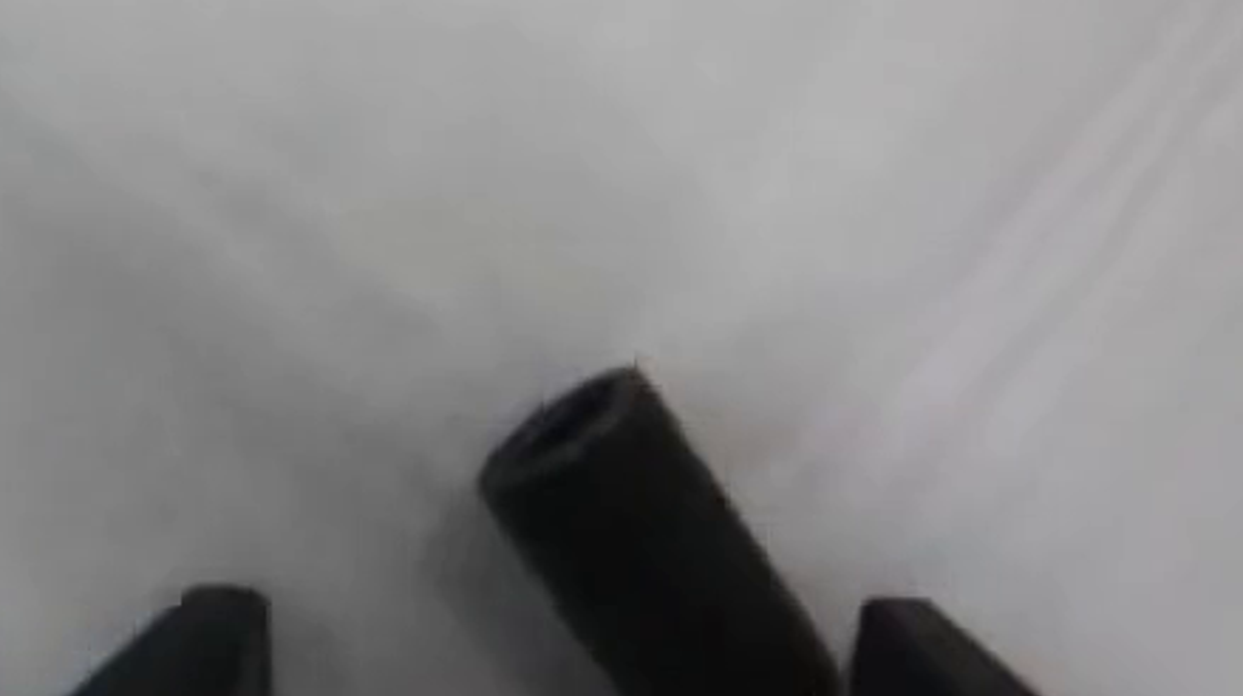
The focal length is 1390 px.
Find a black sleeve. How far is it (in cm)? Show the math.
Location: (655, 581)
Opposite edges: (581, 641), (745, 530)
Apparent size = √((745 - 581)² + (641 - 530)²) = 198 px
Actual size ≈ 1.6 cm
Distance from the camera = focal length × actual size / apparent size = 1390 × 1.6 / 198 = 11.2 cm
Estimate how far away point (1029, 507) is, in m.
0.135
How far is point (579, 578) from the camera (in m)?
0.109
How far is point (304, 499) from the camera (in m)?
0.117
